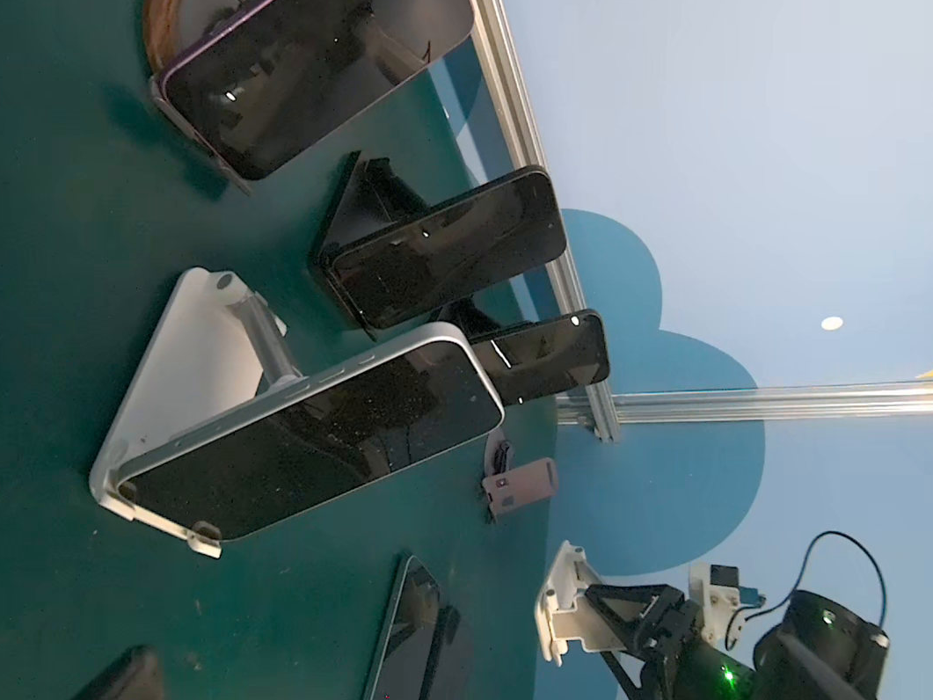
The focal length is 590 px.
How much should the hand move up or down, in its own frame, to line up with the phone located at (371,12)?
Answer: Up 7.8 centimeters.
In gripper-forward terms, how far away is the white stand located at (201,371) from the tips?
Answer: 17.0 centimeters.
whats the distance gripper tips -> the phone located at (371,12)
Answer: 24.5 centimeters.
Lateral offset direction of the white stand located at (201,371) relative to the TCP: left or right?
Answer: Left.
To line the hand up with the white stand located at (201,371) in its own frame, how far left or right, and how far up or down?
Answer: Left 12.2 centimeters and down 6.2 centimeters.
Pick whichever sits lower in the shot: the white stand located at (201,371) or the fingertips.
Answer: The fingertips.
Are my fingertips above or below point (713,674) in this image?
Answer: Above.
